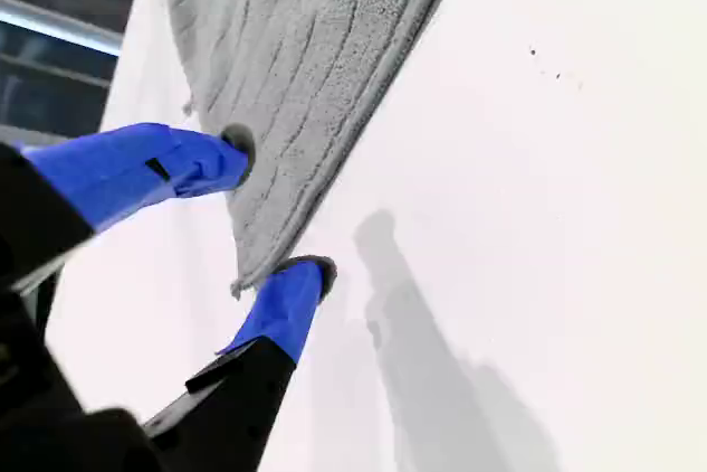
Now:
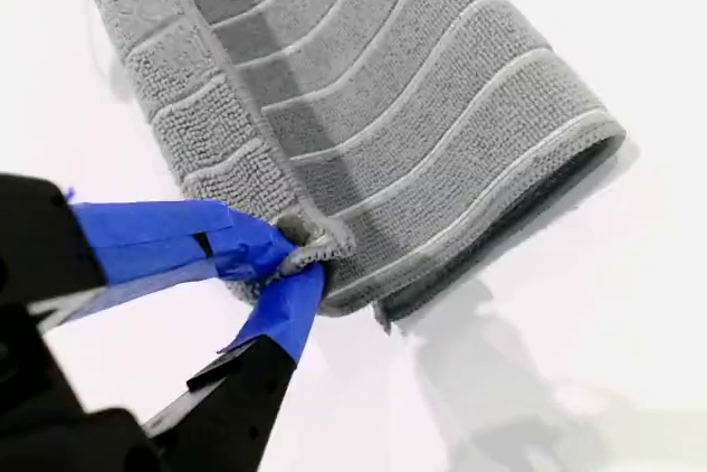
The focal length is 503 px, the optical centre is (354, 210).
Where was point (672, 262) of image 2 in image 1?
[434, 131]
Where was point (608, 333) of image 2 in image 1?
[389, 222]
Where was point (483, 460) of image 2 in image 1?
[300, 393]
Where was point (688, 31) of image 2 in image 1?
out of view
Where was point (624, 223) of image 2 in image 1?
[401, 107]
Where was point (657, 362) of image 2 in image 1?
[426, 241]
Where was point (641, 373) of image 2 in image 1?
[415, 256]
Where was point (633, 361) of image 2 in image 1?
[409, 246]
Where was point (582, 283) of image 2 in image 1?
[372, 176]
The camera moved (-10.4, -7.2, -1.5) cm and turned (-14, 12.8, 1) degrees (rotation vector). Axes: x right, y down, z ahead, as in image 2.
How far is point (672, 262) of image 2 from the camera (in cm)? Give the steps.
Match in image 1: (434, 131)
Lens distortion: small
With the camera's turn undone = (434, 131) rotated by (14, -12.8, -1) degrees = (319, -2)
Parallax in x = 319 - 672 = -353 px
Pixels from centre = 319 - 354 = -35 px
Depth = (focal length * move right - pixels from centre * move ahead) / parallax = (503 * (-10.4) - (-35) * (-1.5)) / (-353) = (-5231.2 - 52.5) / (-353) = -5283.7 / (-353) = 15.0 cm
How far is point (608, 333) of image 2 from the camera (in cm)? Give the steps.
Match in image 1: (389, 222)
Lens distortion: small
With the camera's turn undone = (389, 222) rotated by (14, -12.8, -1) degrees = (274, 97)
Parallax in x = 274 - 608 = -334 px
Pixels from centre = 274 - 354 = -80 px
Depth = (focal length * move right - pixels from centre * move ahead) / parallax = (503 * (-10.4) - (-80) * (-1.5)) / (-334) = (-5231.2 - 120) / (-334) = -5351.2 / (-334) = 16.0 cm
